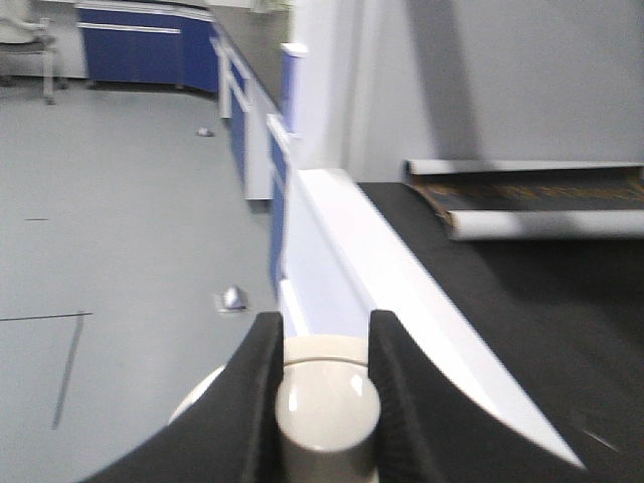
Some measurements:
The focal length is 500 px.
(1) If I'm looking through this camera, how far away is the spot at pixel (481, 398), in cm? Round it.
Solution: 34 cm
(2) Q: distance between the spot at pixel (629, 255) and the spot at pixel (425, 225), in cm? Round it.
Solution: 24 cm
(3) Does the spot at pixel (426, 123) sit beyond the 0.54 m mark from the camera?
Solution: yes
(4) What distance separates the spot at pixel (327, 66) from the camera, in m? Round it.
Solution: 0.64 m
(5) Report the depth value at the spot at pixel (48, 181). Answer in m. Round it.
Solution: 2.66 m
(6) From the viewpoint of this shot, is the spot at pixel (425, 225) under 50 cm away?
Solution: no
